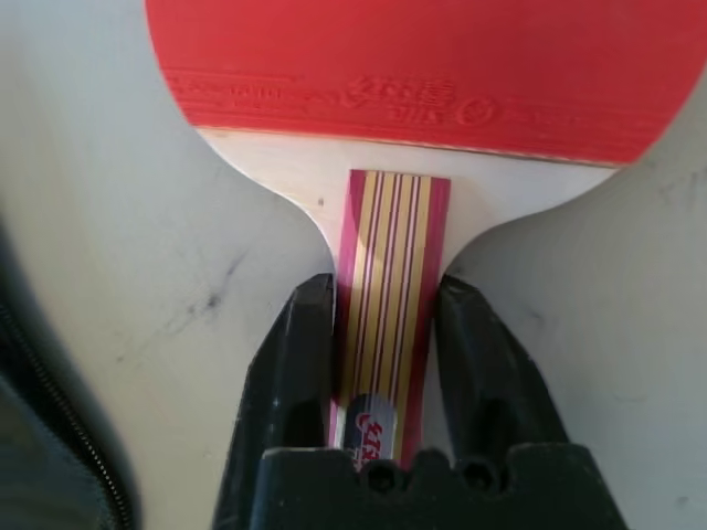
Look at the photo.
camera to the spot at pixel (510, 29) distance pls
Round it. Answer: 10 centimeters
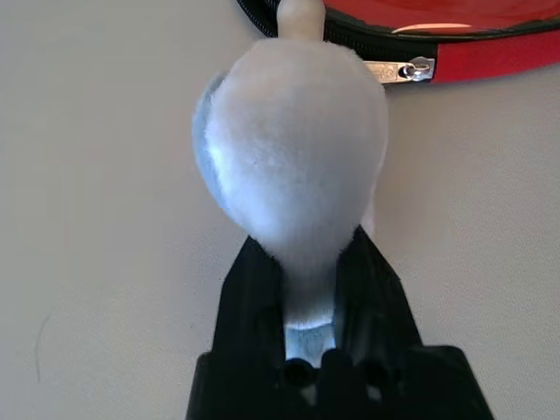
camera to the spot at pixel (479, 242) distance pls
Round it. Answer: 14 centimeters
